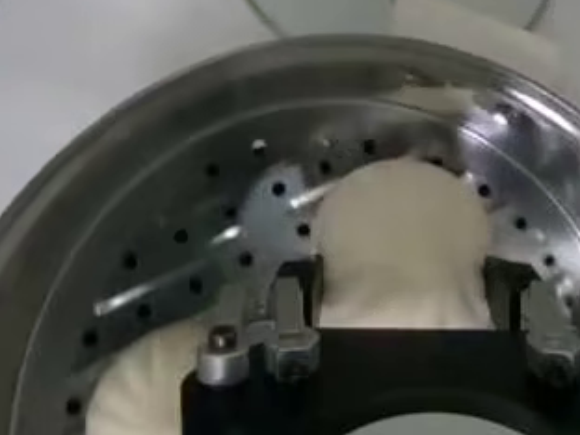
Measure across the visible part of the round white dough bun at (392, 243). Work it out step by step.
Physical size ~ 6.6 cm
Edge pixels: (319, 245), (490, 242)
Apparent size = sqrt((490 - 319)**2 + (245 - 242)**2) = 171 px
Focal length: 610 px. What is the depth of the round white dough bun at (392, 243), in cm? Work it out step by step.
Depth = focal length * physical size / apparent size = 610 * 6.6 / 171 = 23.5 cm
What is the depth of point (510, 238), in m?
0.302
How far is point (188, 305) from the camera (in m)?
0.276
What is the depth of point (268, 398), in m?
0.136
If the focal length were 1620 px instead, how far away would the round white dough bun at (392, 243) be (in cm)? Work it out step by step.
Depth = focal length * physical size / apparent size = 1620 * 6.6 / 171 = 62.5 cm
